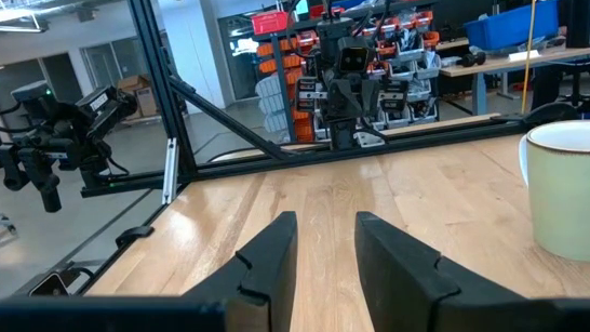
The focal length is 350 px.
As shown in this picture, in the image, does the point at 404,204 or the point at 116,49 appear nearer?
the point at 404,204

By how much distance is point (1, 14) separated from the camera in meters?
4.309

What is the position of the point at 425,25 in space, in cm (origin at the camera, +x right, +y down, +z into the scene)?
(76.0, -82.0, 204.5)

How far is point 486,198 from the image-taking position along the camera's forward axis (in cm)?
48.3

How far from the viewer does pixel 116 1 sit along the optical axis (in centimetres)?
458.3

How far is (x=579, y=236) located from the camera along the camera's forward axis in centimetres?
32.9

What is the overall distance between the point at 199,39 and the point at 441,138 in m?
4.926

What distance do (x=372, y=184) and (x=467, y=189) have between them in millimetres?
146

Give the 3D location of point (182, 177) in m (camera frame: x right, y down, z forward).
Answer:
(-0.252, 0.026, 0.778)

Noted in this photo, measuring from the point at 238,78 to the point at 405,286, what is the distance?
211.01 inches

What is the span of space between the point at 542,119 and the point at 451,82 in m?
1.878

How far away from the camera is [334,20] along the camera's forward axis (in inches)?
23.75

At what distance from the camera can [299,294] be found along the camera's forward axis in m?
0.367

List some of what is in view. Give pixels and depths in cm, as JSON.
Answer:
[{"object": "white mug", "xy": [587, 185], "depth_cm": 30.8}]

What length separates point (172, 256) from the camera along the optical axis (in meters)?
0.488

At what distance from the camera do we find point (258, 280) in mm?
64

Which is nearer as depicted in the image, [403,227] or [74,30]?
[403,227]

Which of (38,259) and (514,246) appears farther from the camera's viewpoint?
(38,259)
